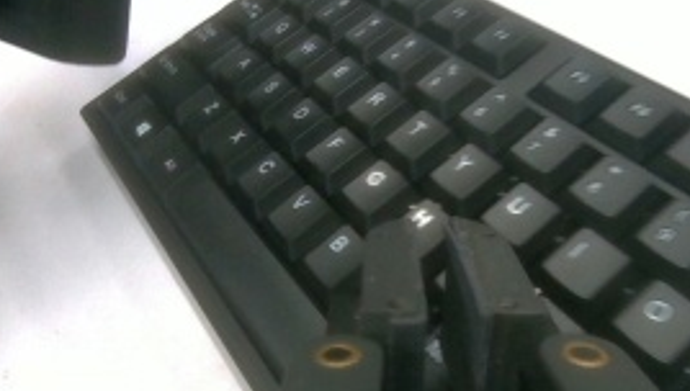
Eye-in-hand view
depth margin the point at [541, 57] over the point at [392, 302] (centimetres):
8.6
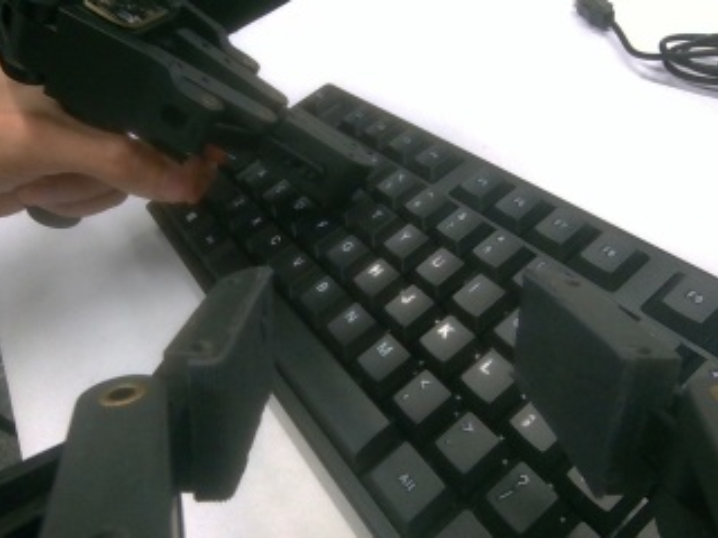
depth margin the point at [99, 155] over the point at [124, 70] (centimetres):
2.7
